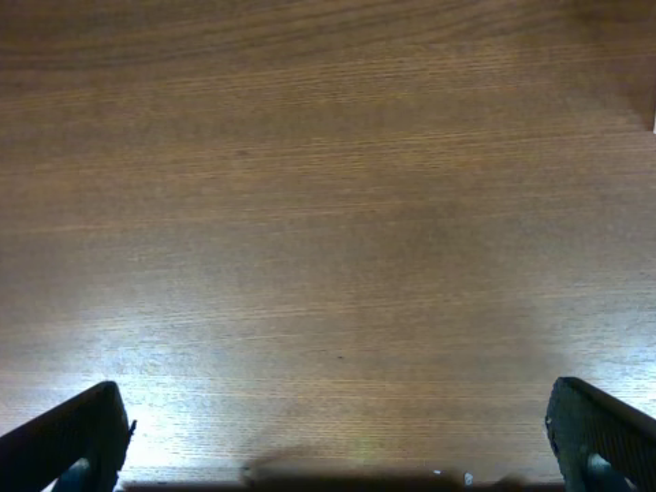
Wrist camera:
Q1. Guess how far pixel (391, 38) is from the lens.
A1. approximately 0.275 meters

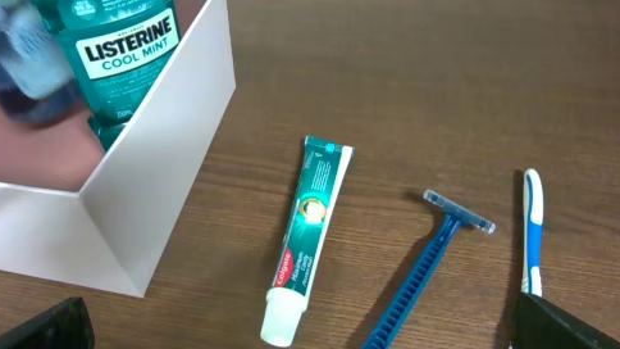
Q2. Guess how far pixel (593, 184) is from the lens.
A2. approximately 0.294 meters

